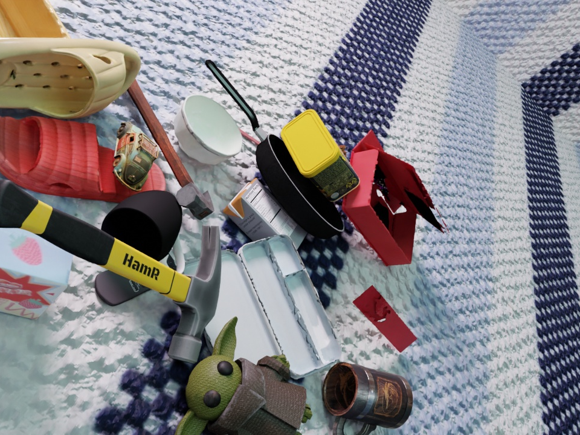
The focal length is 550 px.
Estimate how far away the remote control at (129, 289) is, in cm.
70.4
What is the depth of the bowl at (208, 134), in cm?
87.8
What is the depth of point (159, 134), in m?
0.80
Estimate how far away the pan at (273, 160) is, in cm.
91.8
